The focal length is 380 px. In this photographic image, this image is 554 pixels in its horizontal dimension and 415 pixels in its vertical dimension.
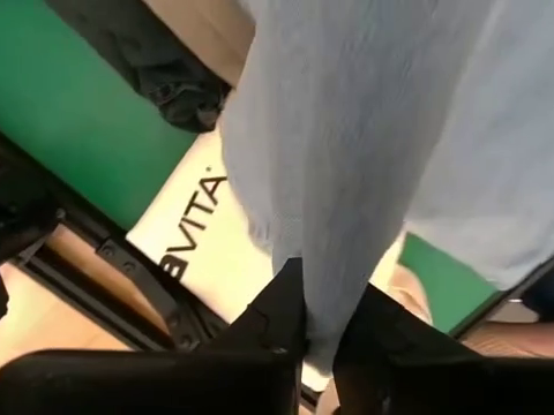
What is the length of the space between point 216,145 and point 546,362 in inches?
10.13

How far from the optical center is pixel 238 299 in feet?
1.016

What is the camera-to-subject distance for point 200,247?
29.1 cm

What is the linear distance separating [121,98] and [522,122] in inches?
11.74

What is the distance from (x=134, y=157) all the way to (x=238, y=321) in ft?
0.825

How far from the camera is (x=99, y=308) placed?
1.006 ft

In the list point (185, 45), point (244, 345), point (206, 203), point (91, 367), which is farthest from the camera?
point (206, 203)

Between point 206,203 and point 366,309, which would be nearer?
point 366,309

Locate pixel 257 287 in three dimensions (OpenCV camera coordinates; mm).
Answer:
(-16, 67, 310)

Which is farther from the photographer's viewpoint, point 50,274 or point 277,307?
point 50,274

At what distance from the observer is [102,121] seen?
0.917 ft

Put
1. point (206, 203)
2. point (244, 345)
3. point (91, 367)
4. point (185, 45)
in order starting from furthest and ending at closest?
point (206, 203), point (185, 45), point (244, 345), point (91, 367)

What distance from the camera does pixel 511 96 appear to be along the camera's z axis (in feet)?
0.895

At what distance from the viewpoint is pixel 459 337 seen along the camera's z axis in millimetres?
376

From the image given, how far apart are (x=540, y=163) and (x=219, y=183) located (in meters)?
0.247

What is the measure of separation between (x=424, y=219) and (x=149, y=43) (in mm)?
224

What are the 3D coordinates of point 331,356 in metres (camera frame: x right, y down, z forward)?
(0.012, 0.034, 0.084)

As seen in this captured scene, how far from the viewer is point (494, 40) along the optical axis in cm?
25.9

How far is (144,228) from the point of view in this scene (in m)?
0.283

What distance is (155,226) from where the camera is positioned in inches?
11.17

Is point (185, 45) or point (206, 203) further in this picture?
point (206, 203)

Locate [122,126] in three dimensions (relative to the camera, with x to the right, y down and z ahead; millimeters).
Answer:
(-118, -62, 282)

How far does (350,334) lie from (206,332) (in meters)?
0.239
